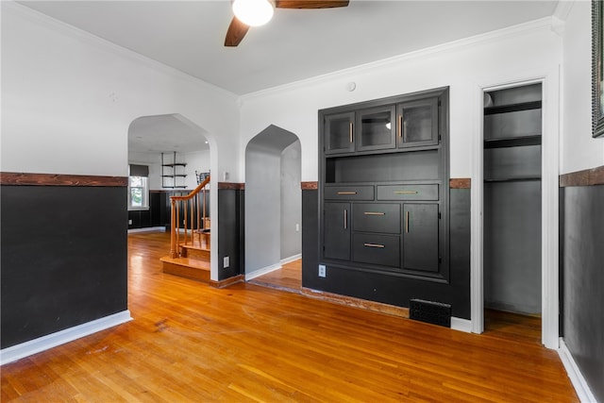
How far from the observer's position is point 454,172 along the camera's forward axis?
105 inches

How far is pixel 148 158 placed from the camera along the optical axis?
9828 millimetres

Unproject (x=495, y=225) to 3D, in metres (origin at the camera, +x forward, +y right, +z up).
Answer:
(3.04, 2.08, -0.25)

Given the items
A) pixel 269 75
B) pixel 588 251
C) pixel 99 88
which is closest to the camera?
pixel 588 251

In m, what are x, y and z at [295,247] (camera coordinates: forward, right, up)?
(5.54, -0.12, -0.90)

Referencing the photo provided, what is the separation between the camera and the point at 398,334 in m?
2.53

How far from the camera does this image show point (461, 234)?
8.64 ft

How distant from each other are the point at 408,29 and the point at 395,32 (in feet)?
0.33

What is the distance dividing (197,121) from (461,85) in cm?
292

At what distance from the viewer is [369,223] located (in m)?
3.10

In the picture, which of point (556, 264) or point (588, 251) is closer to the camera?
point (588, 251)

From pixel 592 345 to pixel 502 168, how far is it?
187 centimetres

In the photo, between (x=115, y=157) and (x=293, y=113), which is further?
(x=293, y=113)

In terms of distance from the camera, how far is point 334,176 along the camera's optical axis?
11.5ft

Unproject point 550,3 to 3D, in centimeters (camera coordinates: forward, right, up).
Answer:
(209, 183, 146)

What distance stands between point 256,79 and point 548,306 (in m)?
3.66

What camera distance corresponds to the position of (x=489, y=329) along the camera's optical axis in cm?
262

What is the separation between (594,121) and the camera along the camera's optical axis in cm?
154

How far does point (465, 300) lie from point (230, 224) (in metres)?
2.91

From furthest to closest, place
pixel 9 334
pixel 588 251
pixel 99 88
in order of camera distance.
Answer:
1. pixel 99 88
2. pixel 9 334
3. pixel 588 251

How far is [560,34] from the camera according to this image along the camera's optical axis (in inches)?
88.7

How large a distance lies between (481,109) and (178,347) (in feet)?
10.8
